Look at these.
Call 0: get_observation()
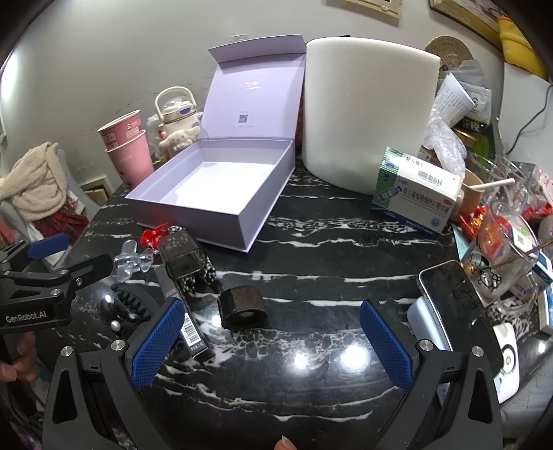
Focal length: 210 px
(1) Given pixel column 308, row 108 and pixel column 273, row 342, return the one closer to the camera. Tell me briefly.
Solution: I'd say pixel column 273, row 342.
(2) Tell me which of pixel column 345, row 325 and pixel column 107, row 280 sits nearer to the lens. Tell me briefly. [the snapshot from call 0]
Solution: Pixel column 345, row 325 is nearer the lens.
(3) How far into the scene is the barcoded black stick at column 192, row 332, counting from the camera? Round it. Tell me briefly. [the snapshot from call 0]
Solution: It's roughly 0.16 meters from the lens.
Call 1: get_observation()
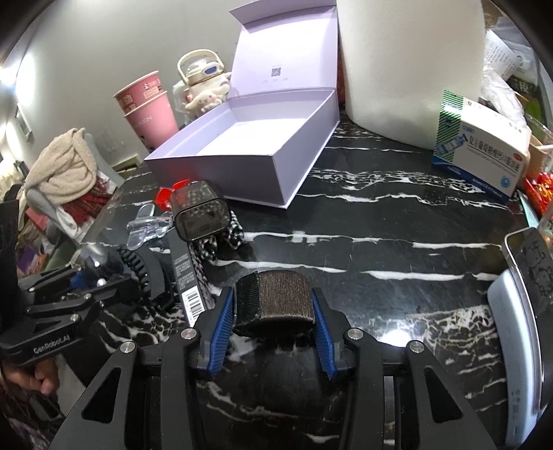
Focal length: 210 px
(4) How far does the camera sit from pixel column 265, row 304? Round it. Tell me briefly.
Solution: Its depth is about 0.09 meters.
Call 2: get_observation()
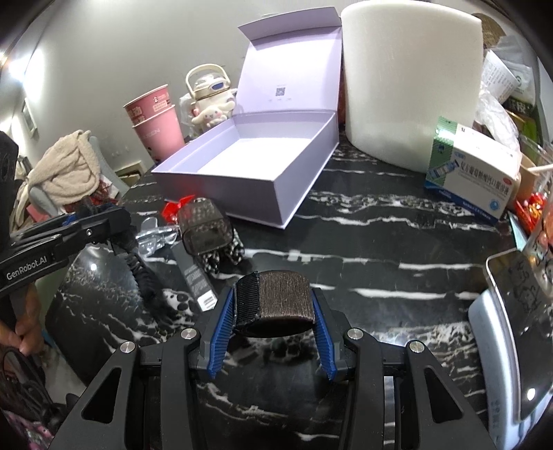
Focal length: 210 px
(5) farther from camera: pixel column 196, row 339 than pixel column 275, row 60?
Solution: Nope
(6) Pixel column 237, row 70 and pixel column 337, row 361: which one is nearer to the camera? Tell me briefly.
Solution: pixel column 337, row 361
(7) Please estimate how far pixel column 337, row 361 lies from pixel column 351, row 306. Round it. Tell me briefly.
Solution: About 0.10 meters.
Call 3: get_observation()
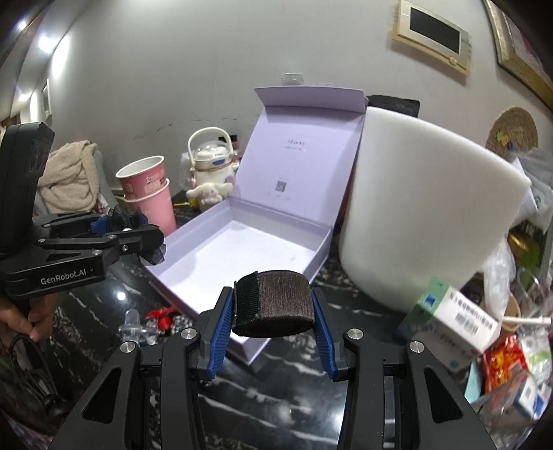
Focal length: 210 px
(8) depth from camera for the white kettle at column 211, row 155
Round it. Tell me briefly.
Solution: Approximately 0.38 meters.
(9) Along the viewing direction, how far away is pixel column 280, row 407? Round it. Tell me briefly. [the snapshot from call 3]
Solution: It's roughly 0.17 meters from the lens.
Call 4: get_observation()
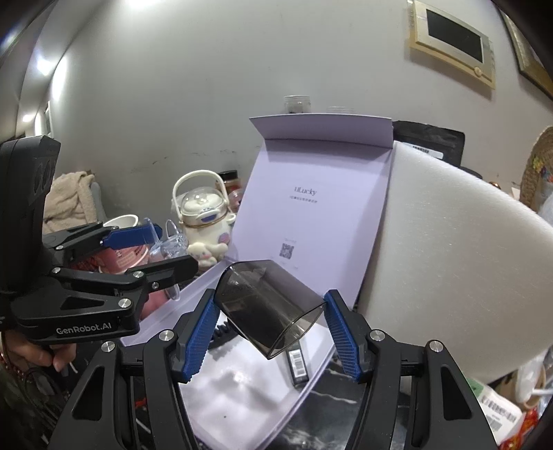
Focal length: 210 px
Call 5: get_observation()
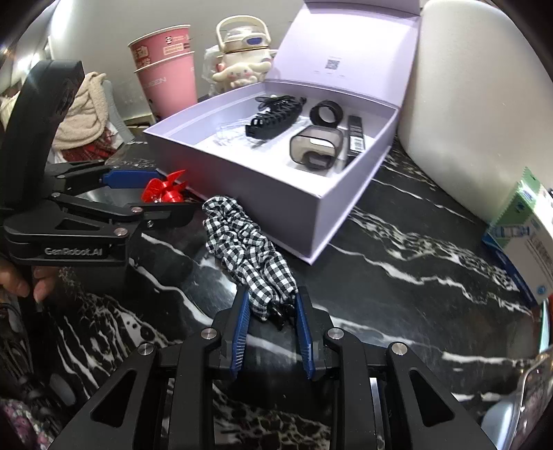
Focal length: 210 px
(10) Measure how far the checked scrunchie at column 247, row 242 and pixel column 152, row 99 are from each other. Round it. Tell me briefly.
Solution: ~0.24 meters
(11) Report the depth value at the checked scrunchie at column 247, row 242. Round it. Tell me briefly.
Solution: Estimated at 0.13 meters.
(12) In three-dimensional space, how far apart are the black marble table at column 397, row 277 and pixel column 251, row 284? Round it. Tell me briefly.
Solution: Estimated: 0.10 meters.
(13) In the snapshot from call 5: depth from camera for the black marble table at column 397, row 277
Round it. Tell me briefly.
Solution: 0.13 meters.
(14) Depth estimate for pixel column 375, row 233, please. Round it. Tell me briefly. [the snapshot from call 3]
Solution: 0.26 meters.
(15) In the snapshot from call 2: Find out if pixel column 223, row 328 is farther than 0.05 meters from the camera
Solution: Yep
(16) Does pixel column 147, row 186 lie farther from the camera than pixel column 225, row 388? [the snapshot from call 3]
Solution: Yep
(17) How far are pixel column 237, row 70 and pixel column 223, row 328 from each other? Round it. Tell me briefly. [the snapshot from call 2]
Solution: About 0.71 meters, straight-line.
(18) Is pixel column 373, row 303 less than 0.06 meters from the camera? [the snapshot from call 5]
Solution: Nope
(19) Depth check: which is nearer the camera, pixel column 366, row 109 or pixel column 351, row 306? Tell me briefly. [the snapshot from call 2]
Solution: The closer one is pixel column 351, row 306.
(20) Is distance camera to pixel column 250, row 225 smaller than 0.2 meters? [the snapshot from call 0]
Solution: Nope
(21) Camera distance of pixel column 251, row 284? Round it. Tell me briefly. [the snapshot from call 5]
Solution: That's 0.12 meters.
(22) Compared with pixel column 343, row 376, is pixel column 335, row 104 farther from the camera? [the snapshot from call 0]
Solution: Yep
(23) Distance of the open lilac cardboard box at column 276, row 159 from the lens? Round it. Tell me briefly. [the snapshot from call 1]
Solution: The open lilac cardboard box at column 276, row 159 sits about 0.17 meters away.
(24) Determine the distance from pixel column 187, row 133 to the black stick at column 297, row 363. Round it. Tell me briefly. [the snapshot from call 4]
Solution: About 0.63 meters.
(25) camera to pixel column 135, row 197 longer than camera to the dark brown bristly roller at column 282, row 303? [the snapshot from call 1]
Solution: Yep
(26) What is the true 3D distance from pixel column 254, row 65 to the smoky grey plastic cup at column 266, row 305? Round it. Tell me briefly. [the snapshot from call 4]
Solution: approx 0.54 meters
